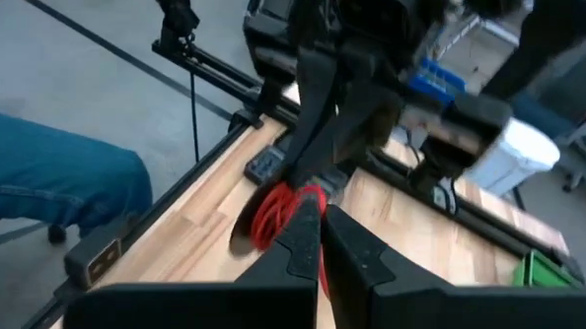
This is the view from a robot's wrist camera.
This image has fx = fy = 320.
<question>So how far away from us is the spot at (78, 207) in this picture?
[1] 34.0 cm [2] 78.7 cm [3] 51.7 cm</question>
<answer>3</answer>
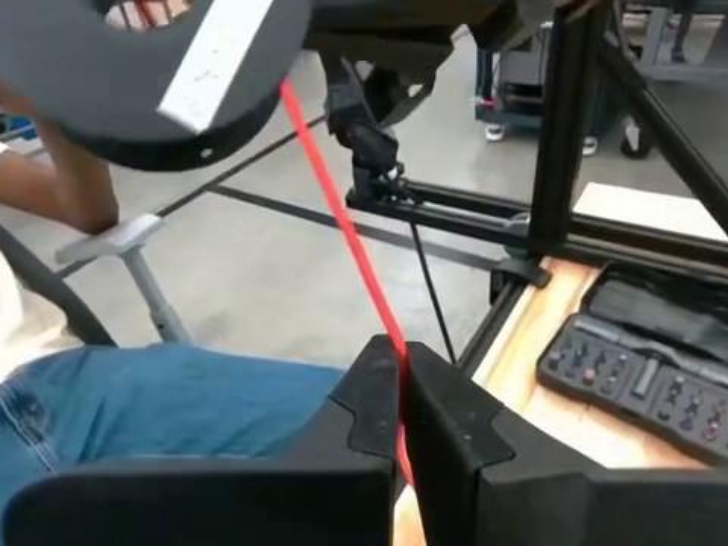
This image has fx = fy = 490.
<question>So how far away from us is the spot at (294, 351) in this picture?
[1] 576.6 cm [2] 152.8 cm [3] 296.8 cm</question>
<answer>2</answer>
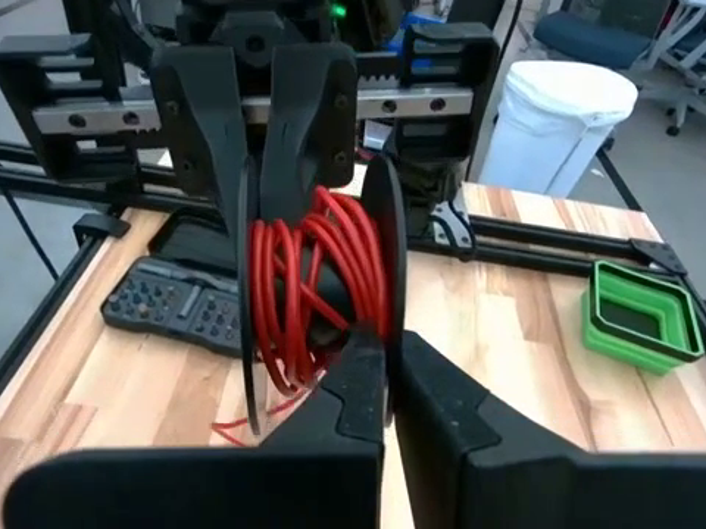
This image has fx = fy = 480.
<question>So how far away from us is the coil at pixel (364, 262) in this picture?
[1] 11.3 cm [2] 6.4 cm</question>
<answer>1</answer>
